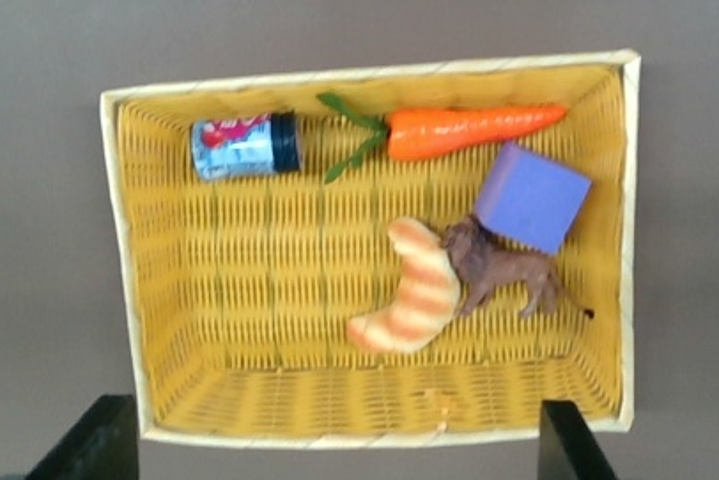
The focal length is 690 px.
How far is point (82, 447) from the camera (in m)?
0.125
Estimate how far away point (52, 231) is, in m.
0.582
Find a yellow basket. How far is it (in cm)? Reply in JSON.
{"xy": [250, 270], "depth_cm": 57.7}
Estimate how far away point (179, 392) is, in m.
0.566
